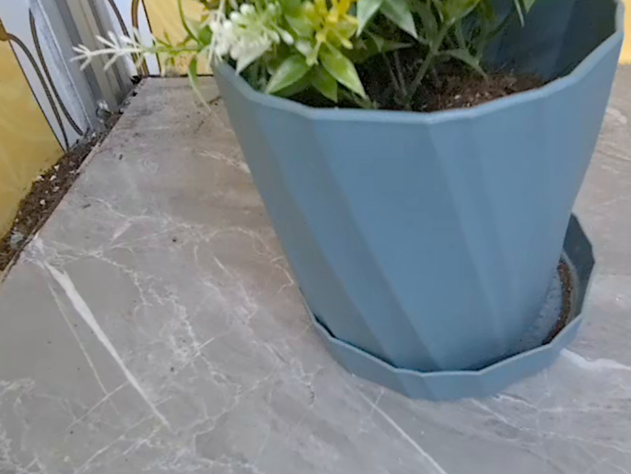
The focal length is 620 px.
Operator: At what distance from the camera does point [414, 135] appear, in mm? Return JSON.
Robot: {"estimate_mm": 158}
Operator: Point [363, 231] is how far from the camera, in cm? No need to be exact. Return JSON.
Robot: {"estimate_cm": 19}
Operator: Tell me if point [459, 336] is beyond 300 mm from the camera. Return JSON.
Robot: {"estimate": false}
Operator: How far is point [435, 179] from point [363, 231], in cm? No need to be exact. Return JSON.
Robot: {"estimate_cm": 3}
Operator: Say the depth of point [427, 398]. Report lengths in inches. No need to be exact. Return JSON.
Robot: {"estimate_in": 9}
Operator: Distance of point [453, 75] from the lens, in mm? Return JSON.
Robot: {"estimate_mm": 199}
